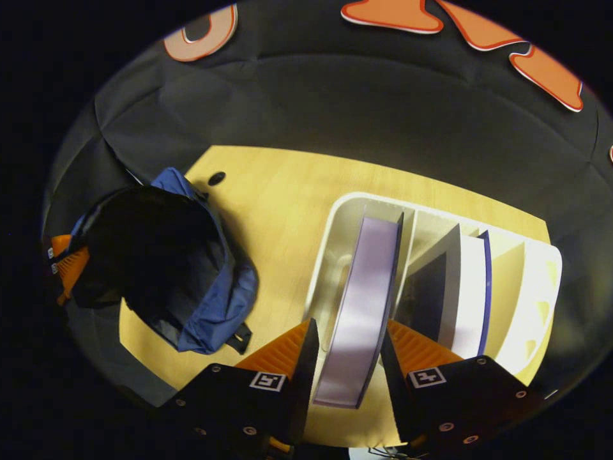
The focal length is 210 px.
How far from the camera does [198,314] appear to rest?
287 mm

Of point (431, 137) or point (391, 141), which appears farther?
point (391, 141)

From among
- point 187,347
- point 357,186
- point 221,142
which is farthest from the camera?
point 221,142

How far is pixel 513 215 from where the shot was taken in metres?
0.352

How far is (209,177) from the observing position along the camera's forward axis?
0.540 m

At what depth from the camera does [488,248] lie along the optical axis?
0.369ft

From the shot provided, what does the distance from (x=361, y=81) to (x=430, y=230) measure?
278mm

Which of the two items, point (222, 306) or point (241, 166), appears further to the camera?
point (241, 166)

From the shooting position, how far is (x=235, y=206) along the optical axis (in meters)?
0.477

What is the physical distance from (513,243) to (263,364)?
1.021ft

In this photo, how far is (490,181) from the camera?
1.048ft

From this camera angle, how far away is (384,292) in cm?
13.7

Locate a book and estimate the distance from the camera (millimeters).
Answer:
(362, 300), 137 millimeters

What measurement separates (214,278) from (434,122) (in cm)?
50.4

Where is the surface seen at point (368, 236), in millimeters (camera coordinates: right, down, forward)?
(52, 6, 167)

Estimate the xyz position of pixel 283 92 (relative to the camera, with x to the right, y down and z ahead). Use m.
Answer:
(-0.058, -0.297, 0.311)

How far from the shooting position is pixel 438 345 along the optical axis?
3.21 inches

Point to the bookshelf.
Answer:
[530, 294]

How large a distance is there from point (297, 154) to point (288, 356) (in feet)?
1.717
